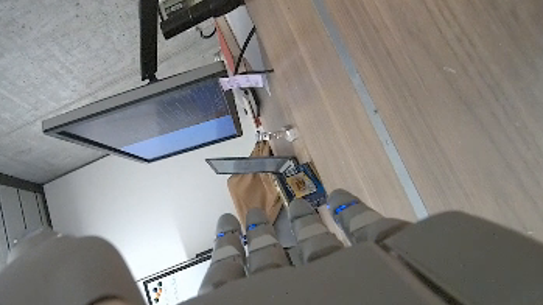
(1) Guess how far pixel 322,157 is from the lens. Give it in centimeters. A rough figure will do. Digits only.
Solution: 53
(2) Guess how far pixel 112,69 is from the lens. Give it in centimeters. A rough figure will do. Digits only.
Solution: 158
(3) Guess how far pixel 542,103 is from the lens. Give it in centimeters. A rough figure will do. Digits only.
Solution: 17
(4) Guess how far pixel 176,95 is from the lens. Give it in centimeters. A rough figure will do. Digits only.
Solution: 64
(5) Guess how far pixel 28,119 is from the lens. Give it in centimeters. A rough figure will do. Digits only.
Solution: 158
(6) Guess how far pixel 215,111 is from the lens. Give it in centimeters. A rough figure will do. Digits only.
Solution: 85
